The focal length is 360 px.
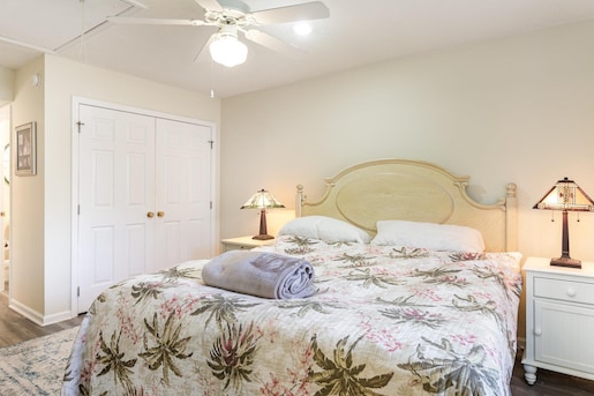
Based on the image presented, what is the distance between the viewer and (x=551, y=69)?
2.50m

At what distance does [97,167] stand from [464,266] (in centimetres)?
338

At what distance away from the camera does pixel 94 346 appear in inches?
72.3

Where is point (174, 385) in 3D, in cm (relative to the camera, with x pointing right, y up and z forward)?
(-48, -74, 151)

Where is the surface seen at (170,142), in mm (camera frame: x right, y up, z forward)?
(-1435, 635, 4241)

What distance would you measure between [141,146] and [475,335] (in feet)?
12.3

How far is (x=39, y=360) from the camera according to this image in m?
2.67

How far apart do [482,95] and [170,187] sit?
131 inches

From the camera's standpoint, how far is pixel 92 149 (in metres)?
3.63

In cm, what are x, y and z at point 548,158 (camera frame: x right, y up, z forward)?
(183, 29, 252)

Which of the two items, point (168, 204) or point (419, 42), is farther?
point (168, 204)

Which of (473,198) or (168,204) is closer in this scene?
(473,198)

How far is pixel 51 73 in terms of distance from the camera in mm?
3330

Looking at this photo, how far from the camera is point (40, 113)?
11.0 ft

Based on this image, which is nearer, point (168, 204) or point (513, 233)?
point (513, 233)

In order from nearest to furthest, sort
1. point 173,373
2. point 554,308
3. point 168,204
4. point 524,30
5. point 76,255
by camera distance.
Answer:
point 173,373 → point 554,308 → point 524,30 → point 76,255 → point 168,204

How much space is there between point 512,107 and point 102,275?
3.98 meters

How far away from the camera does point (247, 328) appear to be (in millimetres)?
1325

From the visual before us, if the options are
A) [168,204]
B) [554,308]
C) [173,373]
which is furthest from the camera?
[168,204]

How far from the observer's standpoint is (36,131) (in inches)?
135

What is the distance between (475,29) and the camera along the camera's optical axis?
101 inches

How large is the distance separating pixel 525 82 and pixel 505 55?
26cm

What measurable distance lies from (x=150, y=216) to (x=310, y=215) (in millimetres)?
1771
